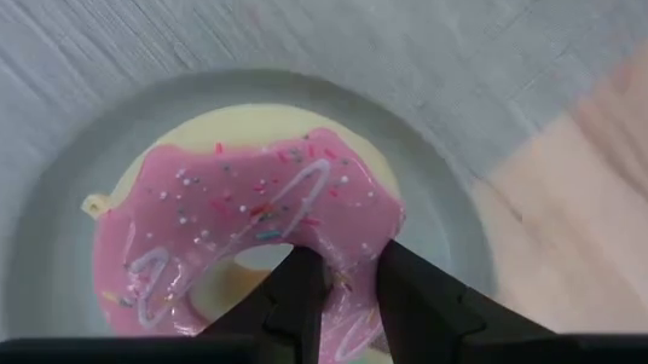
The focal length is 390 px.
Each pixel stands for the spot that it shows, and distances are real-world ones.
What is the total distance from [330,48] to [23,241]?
0.158m

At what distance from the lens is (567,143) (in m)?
0.177

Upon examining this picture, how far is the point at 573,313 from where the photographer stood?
0.190m

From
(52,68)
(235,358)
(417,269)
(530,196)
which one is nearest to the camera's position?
(235,358)

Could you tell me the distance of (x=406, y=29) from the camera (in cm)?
16.5

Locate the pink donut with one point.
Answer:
(243, 250)

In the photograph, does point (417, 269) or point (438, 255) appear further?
point (438, 255)

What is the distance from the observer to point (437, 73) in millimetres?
169

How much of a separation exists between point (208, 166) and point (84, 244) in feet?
0.357

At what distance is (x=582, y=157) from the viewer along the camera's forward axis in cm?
17.9

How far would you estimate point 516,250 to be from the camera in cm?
18.3

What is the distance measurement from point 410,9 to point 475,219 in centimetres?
9.6

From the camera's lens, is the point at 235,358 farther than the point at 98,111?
No

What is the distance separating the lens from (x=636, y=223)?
18.5 cm

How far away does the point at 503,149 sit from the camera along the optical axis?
176mm

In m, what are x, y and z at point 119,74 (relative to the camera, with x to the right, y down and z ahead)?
(-0.085, -0.045, 0.159)

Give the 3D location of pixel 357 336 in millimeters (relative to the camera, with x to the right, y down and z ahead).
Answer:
(9, 42, 105)
